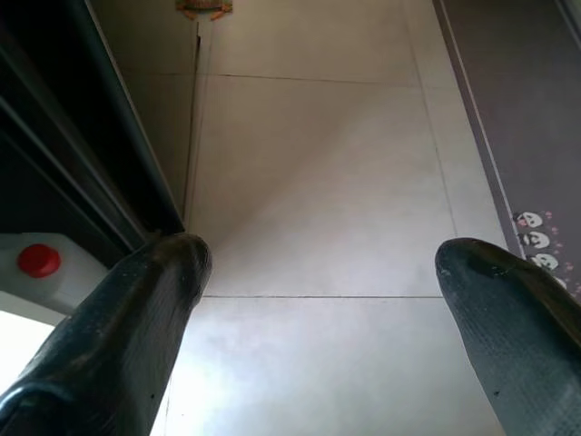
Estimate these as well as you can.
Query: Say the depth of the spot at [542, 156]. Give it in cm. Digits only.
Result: 94.5
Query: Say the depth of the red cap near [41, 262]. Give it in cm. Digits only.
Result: 44.0
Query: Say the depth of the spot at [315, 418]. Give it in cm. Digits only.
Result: 65.5
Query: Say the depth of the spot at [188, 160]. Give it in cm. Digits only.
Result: 84.8
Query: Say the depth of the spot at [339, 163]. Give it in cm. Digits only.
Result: 87.8
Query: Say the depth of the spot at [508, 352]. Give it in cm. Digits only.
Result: 7.0
